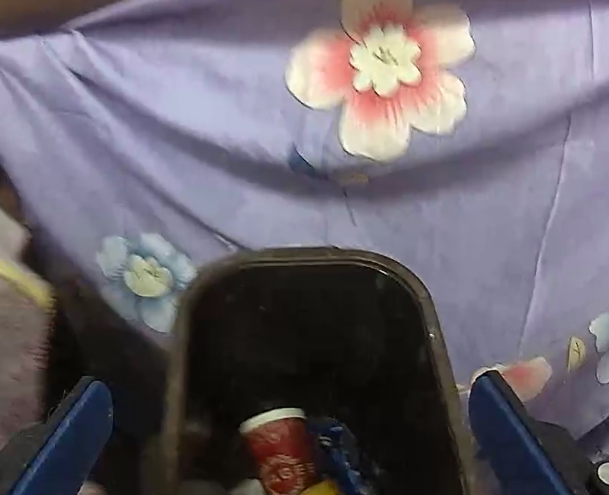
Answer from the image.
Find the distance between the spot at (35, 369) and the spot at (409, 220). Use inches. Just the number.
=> 15.0
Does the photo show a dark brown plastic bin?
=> yep
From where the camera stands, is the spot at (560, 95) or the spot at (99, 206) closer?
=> spot at (560, 95)
